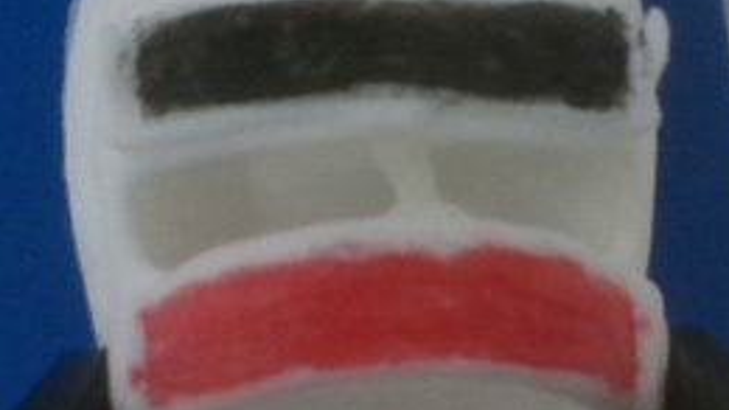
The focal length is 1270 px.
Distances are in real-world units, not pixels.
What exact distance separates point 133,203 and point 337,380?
2.1cm

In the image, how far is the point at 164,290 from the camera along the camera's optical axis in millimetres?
96

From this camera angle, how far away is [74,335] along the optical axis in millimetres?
137

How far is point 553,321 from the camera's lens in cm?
9.6

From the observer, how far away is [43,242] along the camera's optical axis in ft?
0.437

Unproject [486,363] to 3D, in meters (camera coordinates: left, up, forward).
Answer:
(-0.009, -0.012, 0.094)

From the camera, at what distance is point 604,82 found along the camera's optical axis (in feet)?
0.329

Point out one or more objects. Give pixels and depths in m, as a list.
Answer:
- shoe (371,223): 0.094 m

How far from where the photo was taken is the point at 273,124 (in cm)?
9.7

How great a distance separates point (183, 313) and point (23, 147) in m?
0.043

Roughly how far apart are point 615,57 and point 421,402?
32mm

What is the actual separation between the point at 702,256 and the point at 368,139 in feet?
0.193

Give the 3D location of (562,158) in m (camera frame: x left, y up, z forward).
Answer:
(-0.016, 0.004, 0.100)

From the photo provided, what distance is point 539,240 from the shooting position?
97mm

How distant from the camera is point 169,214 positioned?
0.320 ft

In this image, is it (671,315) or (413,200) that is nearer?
(413,200)
